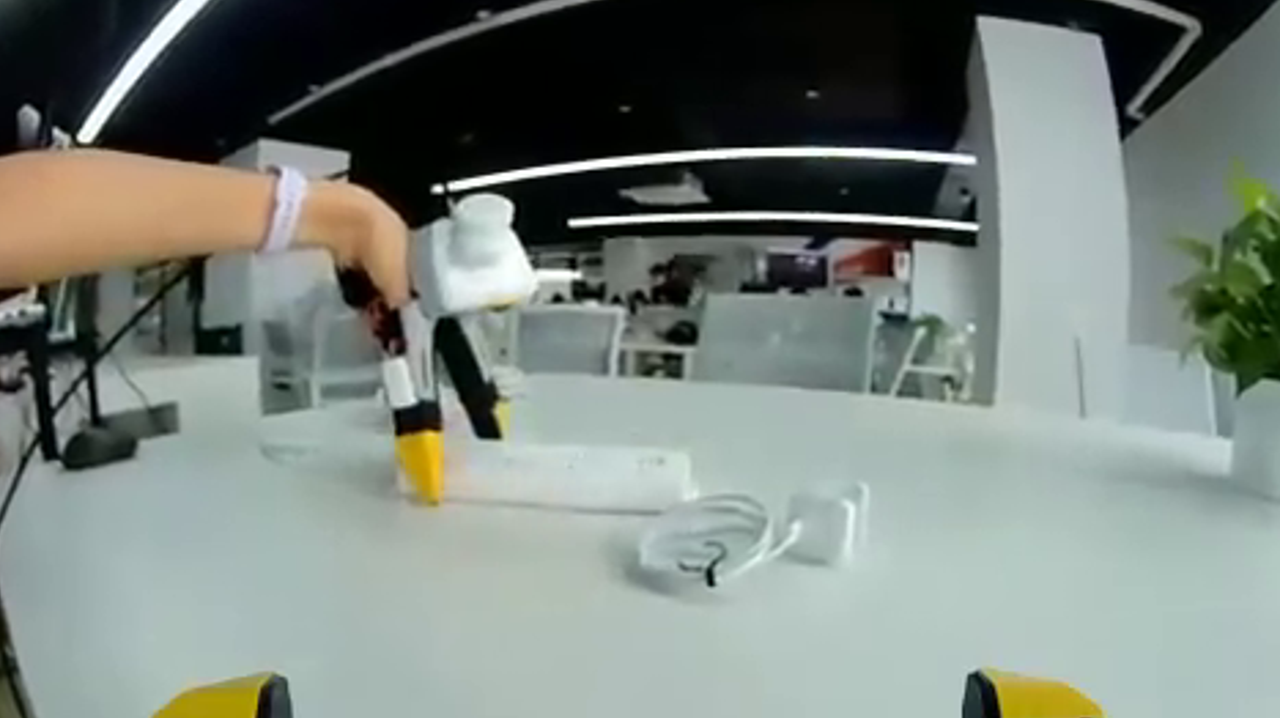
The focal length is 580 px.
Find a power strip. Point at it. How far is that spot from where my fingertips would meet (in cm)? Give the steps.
Where the fingertips would meet: pixel (674, 672), depth ≈ 12.8 cm
Power strip: pixel (596, 478), depth ≈ 35.9 cm
Ahead = object depth - fingertip depth = 35.9 - 12.8 = 23.1 cm
Right of the fingertips ≈ -3.0 cm
Down from the fingertips ≈ -2.9 cm
Straight-line distance = √(ahead² + right² + down²) = √(23.1² + (-3.0)² + (-2.9)²) = 23.5 cm
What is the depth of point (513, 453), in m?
0.38
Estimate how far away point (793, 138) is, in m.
3.93
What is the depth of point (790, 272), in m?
4.58
